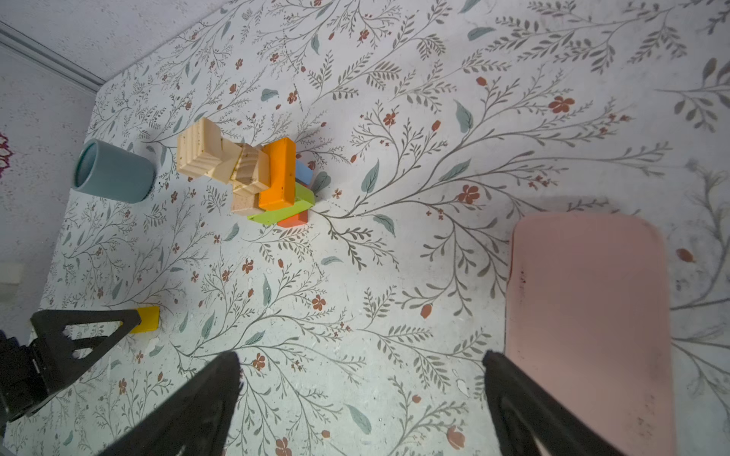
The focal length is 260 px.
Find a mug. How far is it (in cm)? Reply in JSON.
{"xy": [114, 171], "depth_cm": 37.1}
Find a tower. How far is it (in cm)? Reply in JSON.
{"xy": [253, 178], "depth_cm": 21.1}
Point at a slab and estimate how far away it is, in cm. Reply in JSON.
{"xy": [588, 315], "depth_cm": 13.7}
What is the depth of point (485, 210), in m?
0.200
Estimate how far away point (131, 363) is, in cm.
34.6
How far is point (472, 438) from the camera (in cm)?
17.4
